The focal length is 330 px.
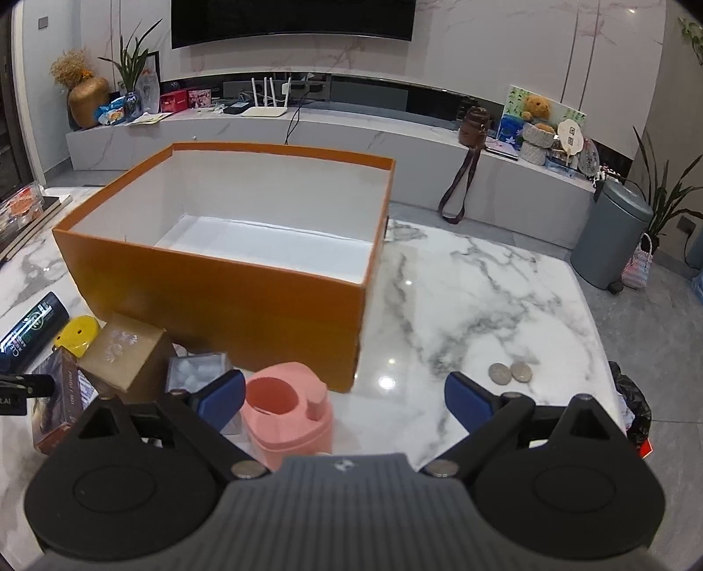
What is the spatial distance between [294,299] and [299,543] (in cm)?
15.1

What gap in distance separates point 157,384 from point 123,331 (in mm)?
46

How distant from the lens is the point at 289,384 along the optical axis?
7.09 inches

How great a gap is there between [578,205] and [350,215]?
1228mm

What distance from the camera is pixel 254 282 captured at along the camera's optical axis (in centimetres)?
18.0

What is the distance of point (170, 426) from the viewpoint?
0.07 meters

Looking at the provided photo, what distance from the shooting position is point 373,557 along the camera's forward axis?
0.115ft

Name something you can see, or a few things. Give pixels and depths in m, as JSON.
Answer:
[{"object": "side handle", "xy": [317, 404], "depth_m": 0.165}, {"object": "grey bin", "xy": [615, 237], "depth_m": 0.904}]

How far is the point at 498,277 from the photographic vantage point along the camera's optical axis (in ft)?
1.24

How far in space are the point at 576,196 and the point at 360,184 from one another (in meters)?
1.21

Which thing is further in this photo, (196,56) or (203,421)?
(196,56)

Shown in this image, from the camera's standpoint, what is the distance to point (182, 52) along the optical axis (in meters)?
1.24

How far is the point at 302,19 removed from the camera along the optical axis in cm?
98.9

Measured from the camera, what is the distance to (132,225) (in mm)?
325

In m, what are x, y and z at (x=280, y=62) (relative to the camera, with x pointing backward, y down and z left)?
(-1.232, -1.091, 0.309)

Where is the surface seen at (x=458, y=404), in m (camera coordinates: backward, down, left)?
(-0.115, 0.041, -0.043)

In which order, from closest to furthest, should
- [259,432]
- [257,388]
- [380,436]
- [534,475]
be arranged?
[534,475] < [259,432] < [257,388] < [380,436]

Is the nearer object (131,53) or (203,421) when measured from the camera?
(203,421)
